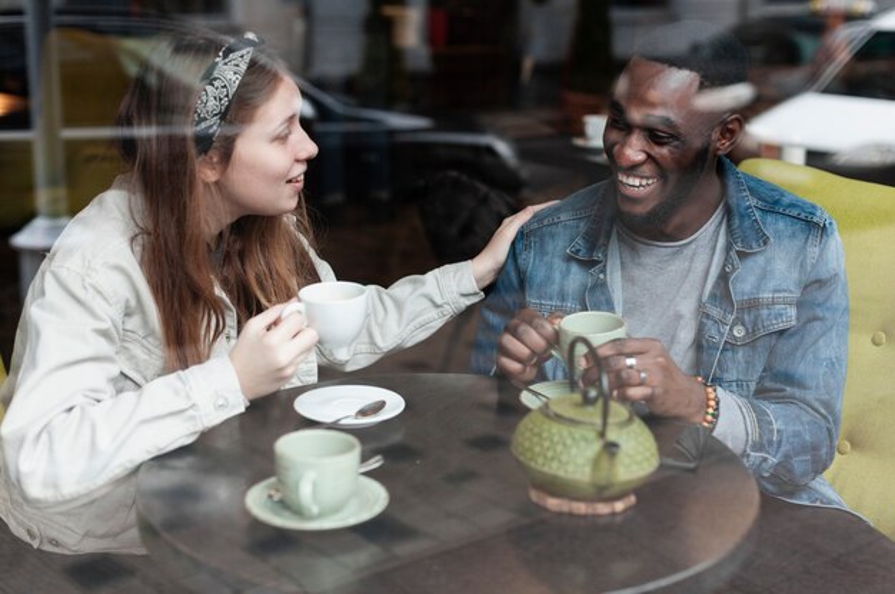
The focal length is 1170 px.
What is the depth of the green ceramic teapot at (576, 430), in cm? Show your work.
Edge pixels: (575, 339), (659, 462)
Actual size ≈ 18.4 cm
Size in pixels = √((659 - 575)² + (462 - 339)²) = 149 px
Distance = focal length × actual size / size in pixels = 1170 × 18.4 / 149 = 144.5 cm
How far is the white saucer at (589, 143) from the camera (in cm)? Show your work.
Edge pixels: (571, 141), (603, 144)
Actual size ≈ 6.7 cm
Size in pixels = √((603 - 571)² + (144 - 141)²) = 32 px
Distance = focal length × actual size / size in pixels = 1170 × 6.7 / 32 = 245.0 cm
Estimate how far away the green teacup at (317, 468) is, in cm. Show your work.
Edge pixels: (315, 428), (315, 517)
Actual size ≈ 10.5 cm
Size in pixels = 517 - 428 = 89 px
Distance = focal length × actual size / size in pixels = 1170 × 10.5 / 89 = 138.0 cm
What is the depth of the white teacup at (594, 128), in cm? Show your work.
Edge pixels: (597, 114), (597, 145)
Actual size ≈ 6.7 cm
Size in pixels = 145 - 114 = 31 px
Distance = focal length × actual size / size in pixels = 1170 × 6.7 / 31 = 252.9 cm
